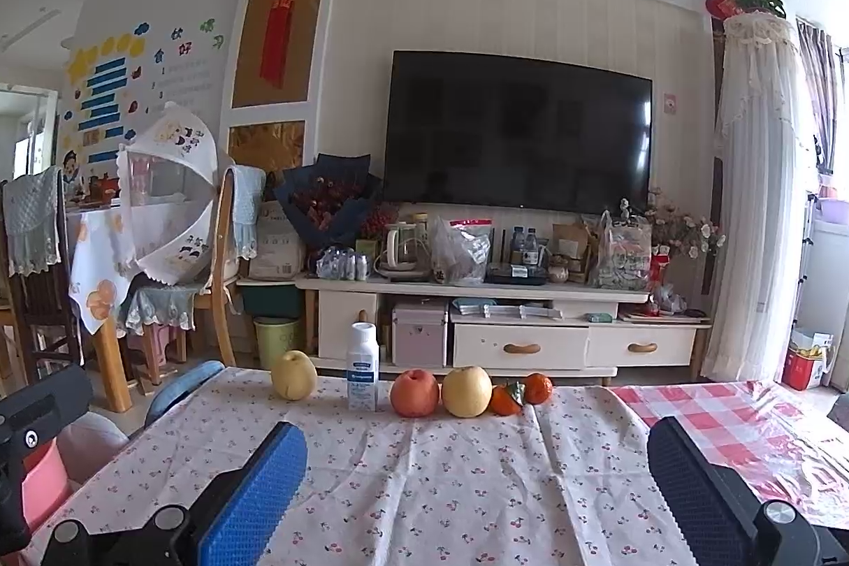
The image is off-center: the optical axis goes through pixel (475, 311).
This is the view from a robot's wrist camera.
Q: In the camera's frame, with x right, y down, z forward, what is the (x, y, z) position of the yellow pear in inches?
A: -11.8, 4.4, 25.2
Q: Where would the white bottle be in the camera's coordinate system (x right, y down, z forward)? Give x, y, z in inches.
A: -7.0, 3.7, 25.1
Q: Along the camera axes (x right, y down, z forward), how far is the red apple from the camera in each direction? Give signed values in inches.
A: -3.9, 5.1, 24.8
